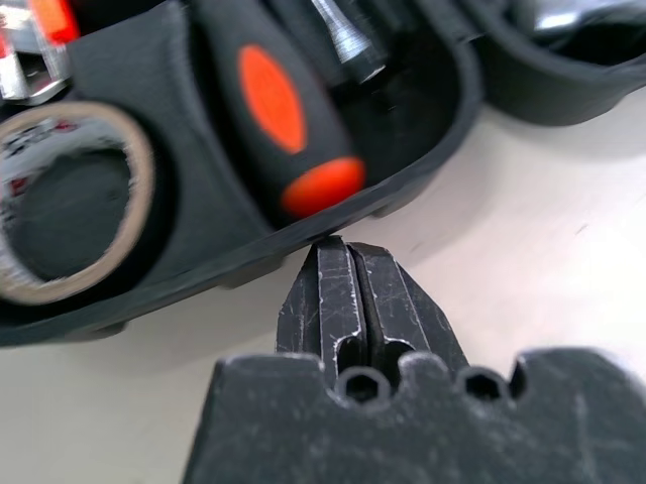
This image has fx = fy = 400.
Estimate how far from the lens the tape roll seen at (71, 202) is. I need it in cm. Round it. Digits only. 12
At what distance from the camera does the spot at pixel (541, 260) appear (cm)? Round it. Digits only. 12
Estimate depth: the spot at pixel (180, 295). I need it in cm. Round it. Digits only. 9
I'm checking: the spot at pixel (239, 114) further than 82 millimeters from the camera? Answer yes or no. yes
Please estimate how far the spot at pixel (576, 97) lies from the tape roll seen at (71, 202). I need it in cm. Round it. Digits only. 15
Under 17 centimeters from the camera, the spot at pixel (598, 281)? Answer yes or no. yes
